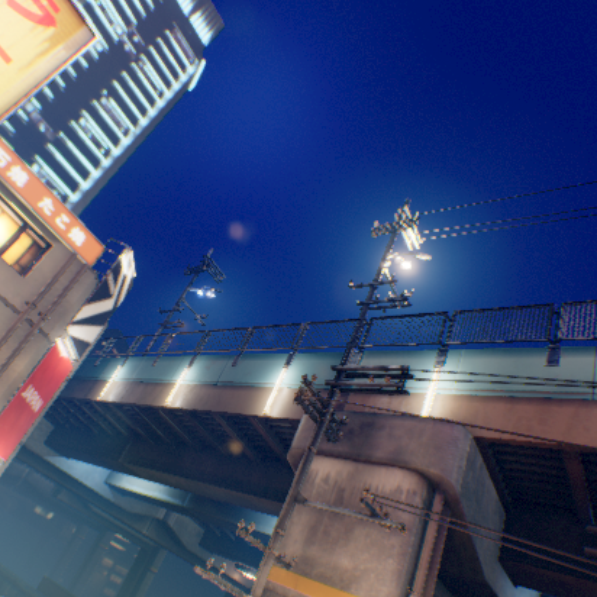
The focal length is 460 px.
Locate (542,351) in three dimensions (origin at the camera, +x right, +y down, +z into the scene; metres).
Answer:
(5.63, 1.36, 11.73)

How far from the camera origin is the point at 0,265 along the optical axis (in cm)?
1380

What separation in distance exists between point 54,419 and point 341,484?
79.6 ft

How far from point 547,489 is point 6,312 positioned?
16122 mm

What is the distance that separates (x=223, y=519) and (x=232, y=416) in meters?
10.0

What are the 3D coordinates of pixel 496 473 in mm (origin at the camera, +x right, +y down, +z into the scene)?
(4763, 4368, 11683)

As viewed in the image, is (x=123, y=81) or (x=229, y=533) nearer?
(x=229, y=533)

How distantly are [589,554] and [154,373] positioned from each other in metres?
15.7

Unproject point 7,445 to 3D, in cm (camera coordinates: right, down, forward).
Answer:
(-1026, 519, 1462)

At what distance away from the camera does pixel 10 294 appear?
45.7ft

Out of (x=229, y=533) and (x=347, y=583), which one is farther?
(x=229, y=533)

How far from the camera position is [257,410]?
14.8 m

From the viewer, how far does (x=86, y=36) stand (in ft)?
19.5

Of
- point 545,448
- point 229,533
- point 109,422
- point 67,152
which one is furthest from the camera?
point 67,152

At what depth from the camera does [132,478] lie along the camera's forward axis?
94.1 ft

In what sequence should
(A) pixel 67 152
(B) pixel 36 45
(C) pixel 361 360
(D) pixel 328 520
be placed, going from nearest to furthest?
(B) pixel 36 45 < (D) pixel 328 520 < (C) pixel 361 360 < (A) pixel 67 152

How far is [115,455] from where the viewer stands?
882 inches

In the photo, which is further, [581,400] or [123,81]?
[123,81]

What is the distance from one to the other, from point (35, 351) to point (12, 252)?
11.2 feet

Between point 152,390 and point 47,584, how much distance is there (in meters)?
17.7

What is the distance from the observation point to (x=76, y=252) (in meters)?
15.8

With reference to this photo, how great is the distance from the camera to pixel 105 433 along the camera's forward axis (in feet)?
79.6

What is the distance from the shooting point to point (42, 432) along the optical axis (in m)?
26.8
